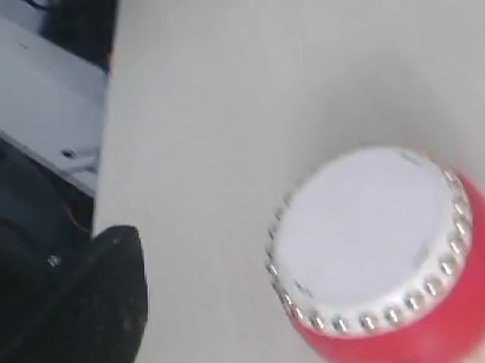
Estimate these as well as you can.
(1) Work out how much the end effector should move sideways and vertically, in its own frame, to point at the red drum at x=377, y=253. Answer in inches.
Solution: 1.2 in right, then 4.3 in down
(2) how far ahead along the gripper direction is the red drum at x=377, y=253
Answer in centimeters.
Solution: 15.9 cm
